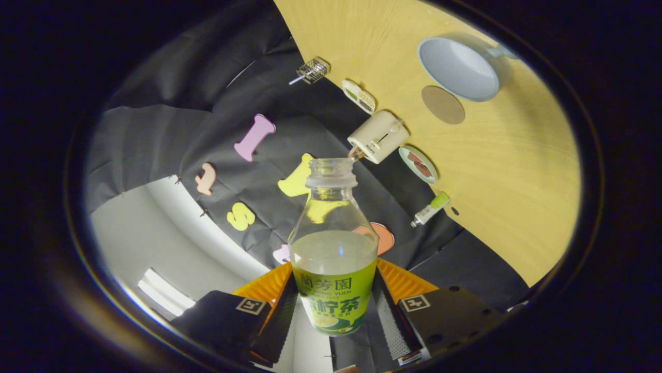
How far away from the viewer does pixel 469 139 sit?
26.8 cm

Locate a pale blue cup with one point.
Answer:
(459, 68)

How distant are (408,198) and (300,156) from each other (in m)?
0.617

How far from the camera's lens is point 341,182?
0.101 m

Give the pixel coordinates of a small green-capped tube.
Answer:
(431, 207)

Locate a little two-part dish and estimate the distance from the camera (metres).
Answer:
(358, 96), 0.532 metres

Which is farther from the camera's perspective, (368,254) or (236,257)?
(236,257)

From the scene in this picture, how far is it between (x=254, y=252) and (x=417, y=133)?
1.312 meters

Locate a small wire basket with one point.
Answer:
(313, 71)

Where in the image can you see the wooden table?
(517, 171)

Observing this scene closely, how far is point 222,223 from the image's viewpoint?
102.7 centimetres

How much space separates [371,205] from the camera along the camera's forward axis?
0.876 meters

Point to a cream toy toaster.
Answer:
(378,137)

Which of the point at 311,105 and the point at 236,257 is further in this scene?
the point at 236,257

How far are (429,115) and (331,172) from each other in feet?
1.361

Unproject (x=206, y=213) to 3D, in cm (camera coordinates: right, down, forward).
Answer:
(-102.2, 21.7, 100.9)

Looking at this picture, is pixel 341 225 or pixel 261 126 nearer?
pixel 341 225

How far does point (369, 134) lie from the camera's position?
19.19 inches

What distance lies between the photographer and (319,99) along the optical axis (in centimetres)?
69.2

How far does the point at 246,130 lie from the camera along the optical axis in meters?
0.792

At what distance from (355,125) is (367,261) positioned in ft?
2.459

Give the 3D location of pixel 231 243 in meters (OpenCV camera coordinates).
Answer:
(-0.823, 0.490, 1.067)

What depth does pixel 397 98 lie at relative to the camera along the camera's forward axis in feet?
1.322
